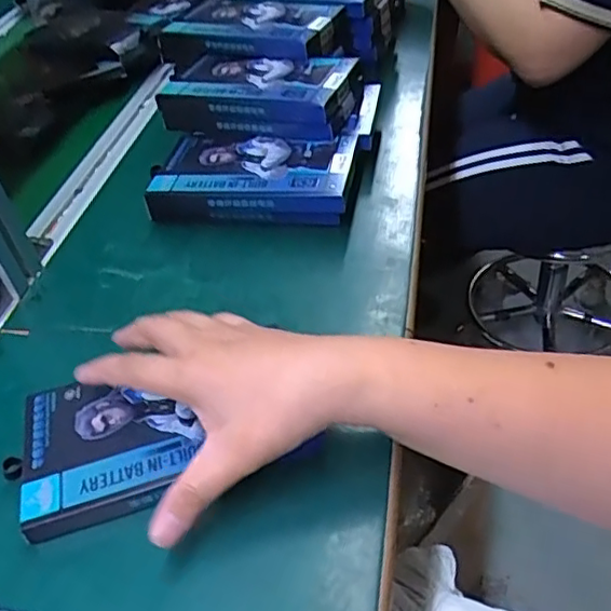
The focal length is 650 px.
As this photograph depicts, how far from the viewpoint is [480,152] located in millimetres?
963

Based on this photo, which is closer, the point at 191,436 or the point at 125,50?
the point at 191,436

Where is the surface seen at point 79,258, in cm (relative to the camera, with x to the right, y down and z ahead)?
(-18.6, -3.9, 53.2)

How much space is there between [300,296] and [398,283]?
7.1cm

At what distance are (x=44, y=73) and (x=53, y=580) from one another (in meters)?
0.62

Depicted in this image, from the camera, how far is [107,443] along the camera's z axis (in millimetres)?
368

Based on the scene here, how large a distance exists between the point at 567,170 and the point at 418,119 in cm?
37.7

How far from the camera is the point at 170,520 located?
316mm

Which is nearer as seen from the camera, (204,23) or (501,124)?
(204,23)

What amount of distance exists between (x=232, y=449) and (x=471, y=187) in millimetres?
770

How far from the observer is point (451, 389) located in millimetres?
316

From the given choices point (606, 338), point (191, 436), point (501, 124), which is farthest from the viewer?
point (606, 338)

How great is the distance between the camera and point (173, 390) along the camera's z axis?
1.114 feet

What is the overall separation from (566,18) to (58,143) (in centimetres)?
58.5

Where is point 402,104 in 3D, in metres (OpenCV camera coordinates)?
(0.100, -0.209, 0.669)

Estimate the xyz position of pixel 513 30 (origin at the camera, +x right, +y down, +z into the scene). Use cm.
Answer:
(24.0, -31.7, 74.6)

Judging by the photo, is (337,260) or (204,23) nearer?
(337,260)

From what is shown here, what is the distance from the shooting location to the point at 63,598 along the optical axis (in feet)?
1.05

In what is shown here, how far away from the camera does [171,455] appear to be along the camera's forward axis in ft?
1.17

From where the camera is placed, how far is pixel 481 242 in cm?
103.2

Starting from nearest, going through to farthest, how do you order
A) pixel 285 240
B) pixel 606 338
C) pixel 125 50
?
pixel 285 240 → pixel 125 50 → pixel 606 338

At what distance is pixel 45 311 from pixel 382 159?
0.33 metres

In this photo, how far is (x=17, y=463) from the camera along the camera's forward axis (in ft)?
1.21
